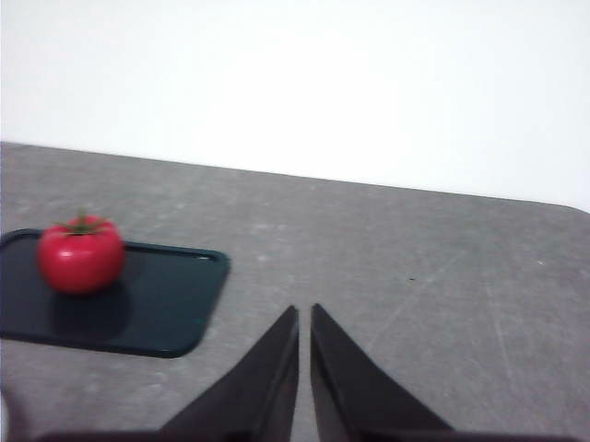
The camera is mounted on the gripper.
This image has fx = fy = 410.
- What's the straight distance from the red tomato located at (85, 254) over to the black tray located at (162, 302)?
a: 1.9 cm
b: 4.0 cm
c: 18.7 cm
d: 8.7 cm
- d: 8.7 cm
